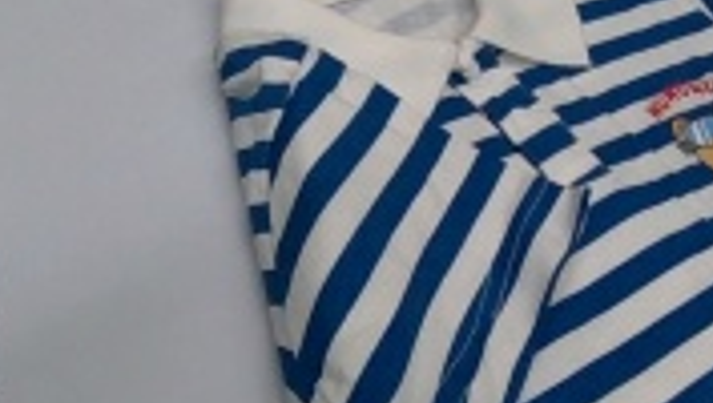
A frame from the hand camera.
Question: Range to the romper @ column 586, row 340?
Answer: Somewhere near 24.3 cm.

Question: Checking: how far is the romper @ column 586, row 340 from the surface at column 545, row 332?
Answer: Best guess: 1.2 cm.

Question: How much distance lies between the surface at column 626, row 187 and the surface at column 102, row 90, point to point?
Answer: It's about 16.5 cm.

Question: depth check: the surface at column 545, row 332 beyond the surface at column 255, row 6?
Answer: No

